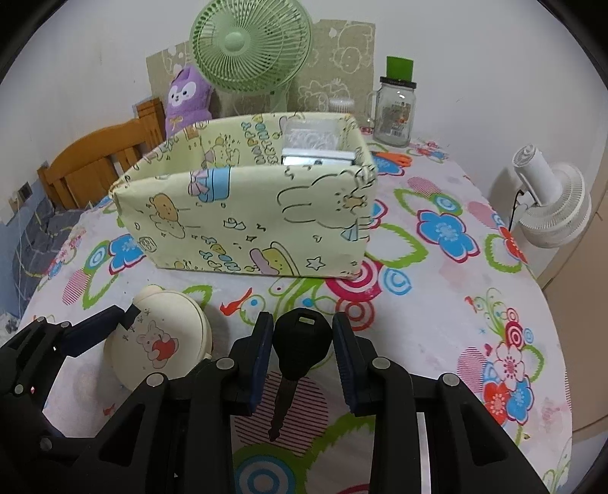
> How far off is the surface at (368,153) from whoever took this picture?
The z-distance from the camera to the surface at (368,153) is 13.2 cm.
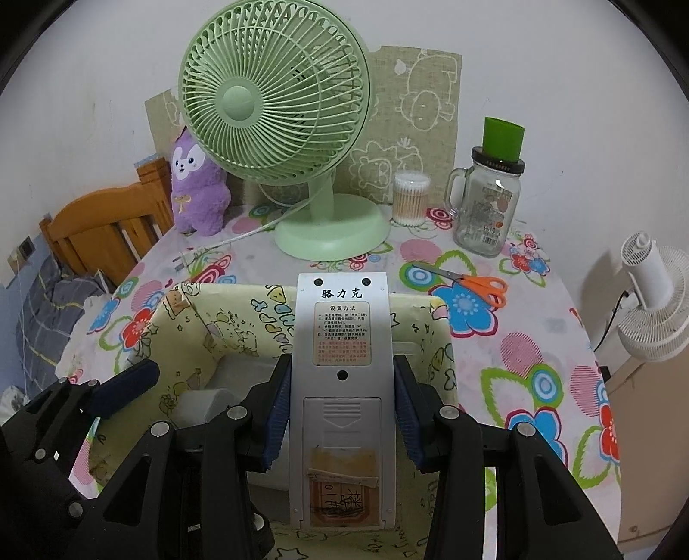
> How far off is the surface at (473,251) from whoever took this picture?
The z-distance from the camera to the surface at (473,251) is 33.6 cm.
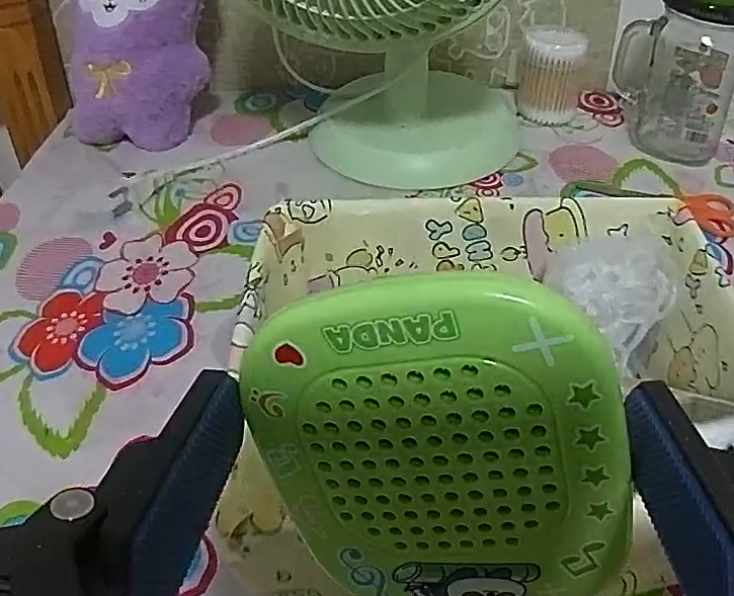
> How far off is the surface at (659,415) from whoever took this picture?
The z-distance from the camera to the surface at (659,415) is 9.7 cm.
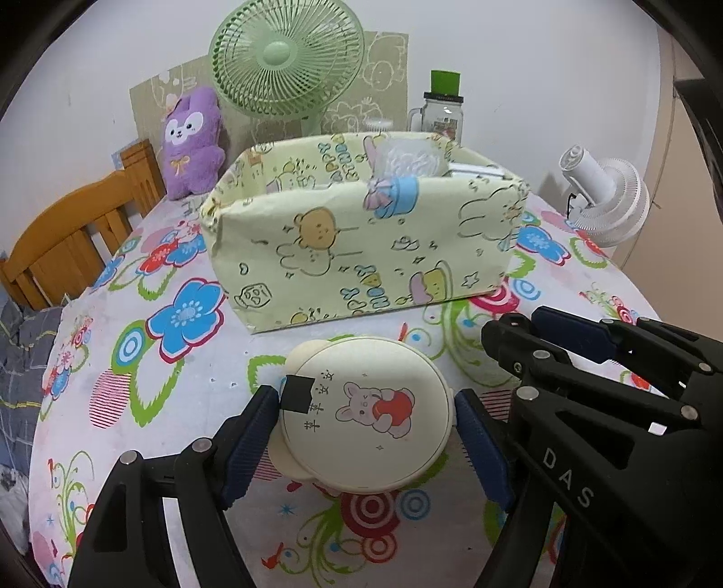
> How far off is the surface at (564,226) from whoever took this picture?
The z-distance from the camera to the surface at (564,226) is 30.5 cm.
